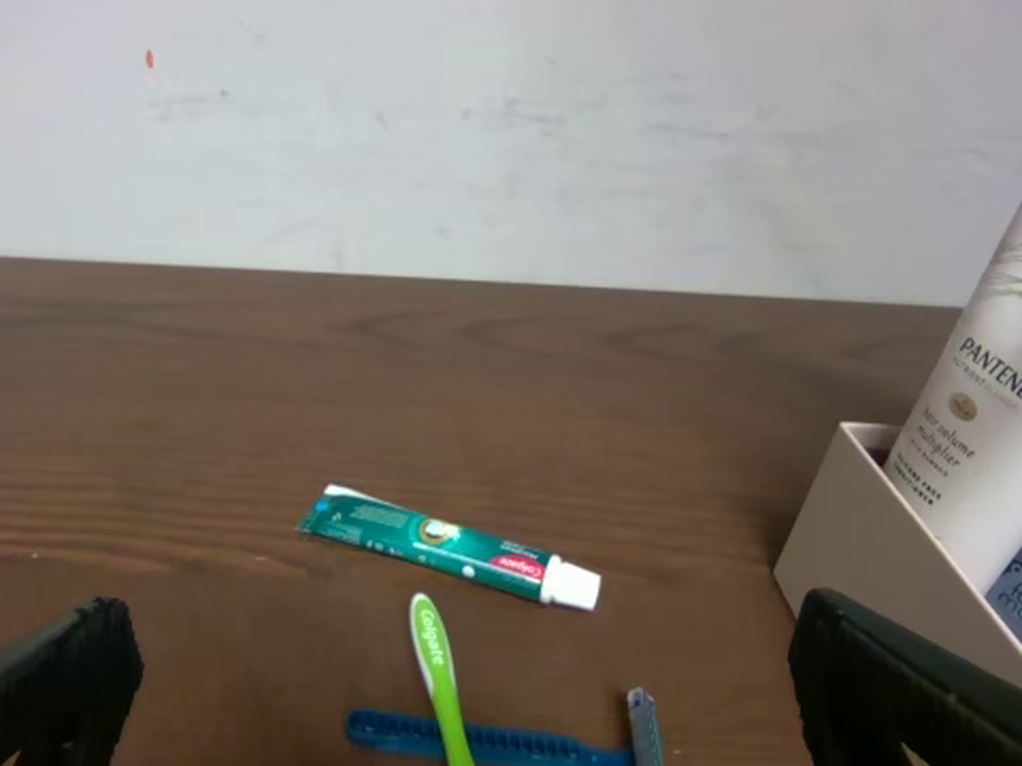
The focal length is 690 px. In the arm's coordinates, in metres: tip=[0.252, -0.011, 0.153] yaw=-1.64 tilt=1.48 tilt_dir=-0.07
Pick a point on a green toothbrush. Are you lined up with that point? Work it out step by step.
Green toothbrush: pixel (426, 624)
Where the gripper would land, going straight down: below the image
Gap right in the image: about 0.005 m
Gap up in the image: about 0.125 m
Image right, in the arm's axes = (cos(yaw), sin(yaw)) = (cos(-1.64), sin(-1.64)) = (-0.069, -0.998)
Image up, in the arm's axes = (-sin(yaw), cos(yaw)) = (0.998, -0.069)
Move = gap right * image right + gap up * image up = 0.005 * (-0.069, -0.998) + 0.125 * (0.998, -0.069) = (0.124, -0.014) m
Goal = tip + move = (0.252, -0.011) + (0.124, -0.014) = (0.376, -0.025) m
Distance to move = sqrt(0.124^2 + (-0.014)^2) = 0.125 m
Lined up (within 0.02 m)? 0.125 >= 0.02, so no
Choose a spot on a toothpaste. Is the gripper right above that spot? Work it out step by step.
Toothpaste: pixel (354, 520)
Where the gripper would land, going straight down: below the image
Gap right in the image: about -0.032 m
Gap up in the image: about 0.188 m
Image right, in the arm's axes = (cos(yaw), sin(yaw)) = (cos(-1.64), sin(-1.64)) = (-0.069, -0.998)
Image up, in the arm's axes = (-sin(yaw), cos(yaw)) = (0.998, -0.069)
Move = gap right * image right + gap up * image up = -0.032 * (-0.069, -0.998) + 0.188 * (0.998, -0.069) = (0.190, 0.019) m
Goal = tip + move = (0.252, -0.011) + (0.190, 0.019) = (0.442, 0.008) m
Distance to move = sqrt(0.190^2 + 0.019^2) = 0.191 m
Lined up (within 0.02 m)? 0.191 >= 0.02, so no
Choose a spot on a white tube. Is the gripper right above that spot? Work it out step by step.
White tube: pixel (1018, 413)
Where the gripper would land, going straight down: below the image
Gap right in the image: about 0.189 m
Gap up in the image: about 0.123 m
Image right, in the arm's axes = (cos(yaw), sin(yaw)) = (cos(-1.64), sin(-1.64)) = (-0.069, -0.998)
Image up, in the arm's axes = (-sin(yaw), cos(yaw)) = (0.998, -0.069)
Move = gap right * image right + gap up * image up = 0.189 * (-0.069, -0.998) + 0.123 * (0.998, -0.069) = (0.110, -0.197) m
Goal = tip + move = (0.252, -0.011) + (0.110, -0.197) = (0.362, -0.208) m
Distance to move = sqrt(0.110^2 + (-0.197)^2) = 0.226 m
Lined up (within 0.02 m)? 0.226 >= 0.02, so no
